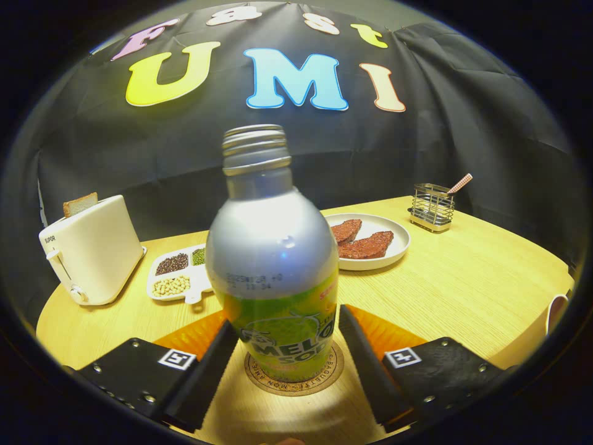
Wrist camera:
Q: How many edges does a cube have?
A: A cube has twelve edges.
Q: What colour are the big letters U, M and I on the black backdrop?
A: The U is yellow, the M is blue and the I is peach.
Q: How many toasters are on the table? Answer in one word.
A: One
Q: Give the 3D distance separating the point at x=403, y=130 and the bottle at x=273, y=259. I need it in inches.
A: ~34.8 in
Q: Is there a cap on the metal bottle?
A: No, it's uncapped.
